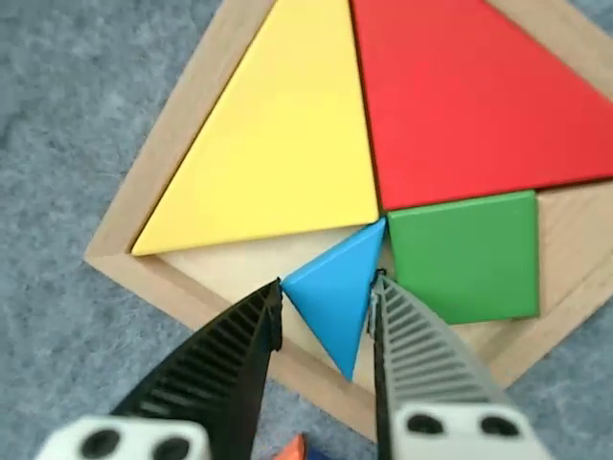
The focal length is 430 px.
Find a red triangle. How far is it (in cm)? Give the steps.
Pixel: (480, 114)
Edges: (368, 105), (575, 75)
Size in pixels = √((575 − 368)² + (105 − 75)²) = 209 px
Actual size ≈ 4.7 cm
Distance = focal length × actual size ÷ size in pixels = 430 × 4.7 ÷ 209 = 9.7 cm
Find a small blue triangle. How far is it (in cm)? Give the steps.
Pixel: (329, 289)
Edges: (284, 280), (369, 299)
Size in pixels = √((369 − 284)² + (299 − 280)²) = 87 px
Actual size ≈ 2.4 cm
Distance = focal length × actual size ÷ size in pixels = 430 × 2.4 ÷ 87 = 11.9 cm
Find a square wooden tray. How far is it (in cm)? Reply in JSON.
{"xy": [192, 283], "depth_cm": 12.8}
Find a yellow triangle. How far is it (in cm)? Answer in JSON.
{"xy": [275, 165], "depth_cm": 10.9}
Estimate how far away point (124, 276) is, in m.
0.125
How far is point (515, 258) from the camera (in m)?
0.110
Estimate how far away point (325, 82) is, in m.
0.102
